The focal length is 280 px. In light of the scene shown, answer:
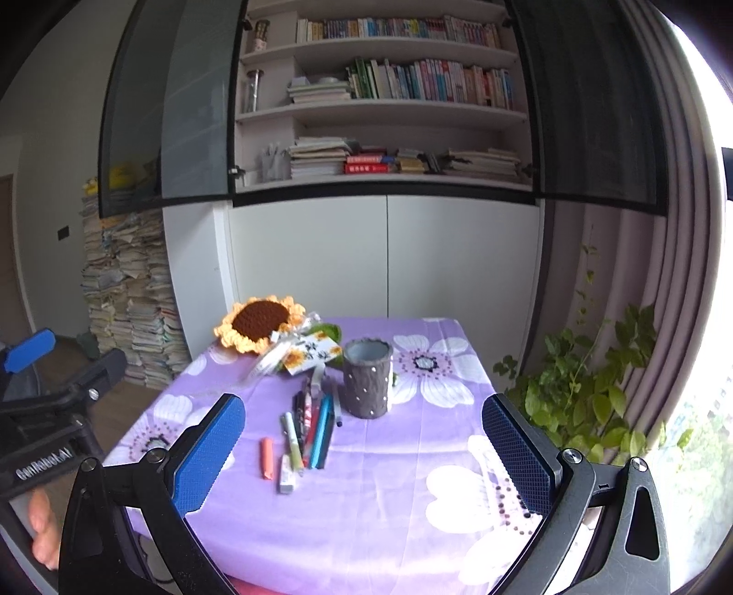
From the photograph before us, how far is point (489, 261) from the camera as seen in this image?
0.851 metres

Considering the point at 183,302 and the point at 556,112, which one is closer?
the point at 556,112

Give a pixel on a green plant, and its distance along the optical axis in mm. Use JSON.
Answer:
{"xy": [591, 389], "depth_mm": 501}

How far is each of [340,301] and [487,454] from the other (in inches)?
27.65

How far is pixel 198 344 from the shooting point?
0.954 metres

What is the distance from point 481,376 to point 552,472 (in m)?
0.445

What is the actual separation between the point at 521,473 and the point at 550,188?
0.942 metres

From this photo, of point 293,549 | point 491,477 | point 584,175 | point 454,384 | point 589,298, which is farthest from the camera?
point 589,298

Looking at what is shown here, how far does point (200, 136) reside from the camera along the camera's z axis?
1.996 feet

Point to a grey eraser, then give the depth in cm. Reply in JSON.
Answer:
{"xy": [287, 479], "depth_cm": 27.2}

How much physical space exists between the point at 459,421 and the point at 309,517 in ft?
0.795

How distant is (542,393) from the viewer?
543mm

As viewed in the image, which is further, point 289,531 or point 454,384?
point 454,384

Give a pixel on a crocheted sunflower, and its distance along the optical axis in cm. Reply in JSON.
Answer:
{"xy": [261, 323], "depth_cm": 55.2}

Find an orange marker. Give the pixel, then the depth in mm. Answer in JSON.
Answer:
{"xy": [267, 458], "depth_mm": 300}

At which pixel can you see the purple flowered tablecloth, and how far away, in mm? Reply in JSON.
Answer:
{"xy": [390, 462], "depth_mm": 308}

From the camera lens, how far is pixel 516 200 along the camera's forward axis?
78.7 cm

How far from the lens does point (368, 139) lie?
100.3cm

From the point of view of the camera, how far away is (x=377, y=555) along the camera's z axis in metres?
0.195

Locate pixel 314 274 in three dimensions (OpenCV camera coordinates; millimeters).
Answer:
(-161, -126, 896)

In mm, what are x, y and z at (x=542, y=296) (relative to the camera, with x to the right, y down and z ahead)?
(659, -63, 893)

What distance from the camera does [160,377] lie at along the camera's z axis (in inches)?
45.25

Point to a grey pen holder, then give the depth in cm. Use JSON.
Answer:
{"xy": [368, 378], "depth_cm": 35.8}
